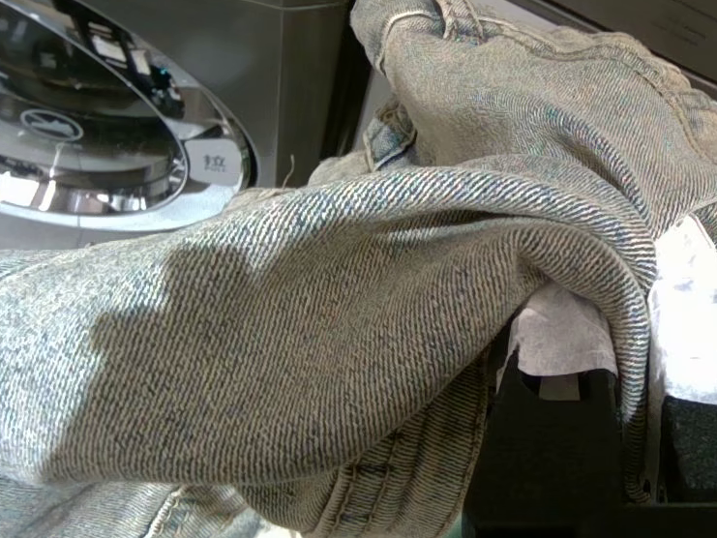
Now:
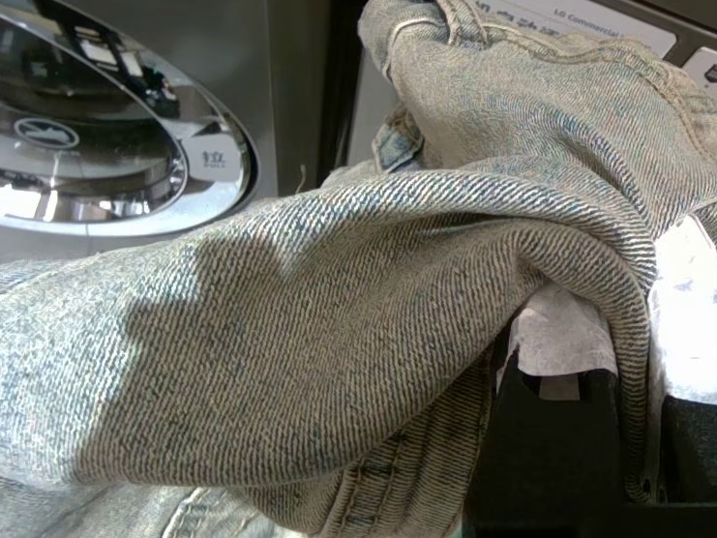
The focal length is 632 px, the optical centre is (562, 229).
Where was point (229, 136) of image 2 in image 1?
[232, 141]
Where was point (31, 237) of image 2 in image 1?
[22, 224]
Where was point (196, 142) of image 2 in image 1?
[199, 145]
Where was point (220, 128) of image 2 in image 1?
[222, 131]
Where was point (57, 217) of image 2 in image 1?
[53, 207]
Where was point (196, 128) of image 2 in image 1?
[199, 129]
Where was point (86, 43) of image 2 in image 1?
[97, 38]
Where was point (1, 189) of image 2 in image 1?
[0, 175]
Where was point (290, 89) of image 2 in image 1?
[297, 101]
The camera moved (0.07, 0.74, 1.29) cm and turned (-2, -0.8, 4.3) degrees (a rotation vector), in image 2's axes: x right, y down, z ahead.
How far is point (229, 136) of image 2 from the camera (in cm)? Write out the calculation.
Same point in image 1: (232, 141)
Lens distortion: small
Without the rotation = (232, 141) rotated by (2, 0.8, -4.3) degrees = (235, 144)
Shift in y = 144 - 136 = 8 px, too small to triangulate
Depth ~ 65.2 cm
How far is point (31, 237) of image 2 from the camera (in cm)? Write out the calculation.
Same point in image 1: (22, 224)
Lens distortion: small
Without the rotation = (22, 224) rotated by (2, 0.8, -4.3) degrees = (38, 242)
Shift in x = 38 - 31 = 7 px, too small to triangulate
Depth ~ 82.4 cm
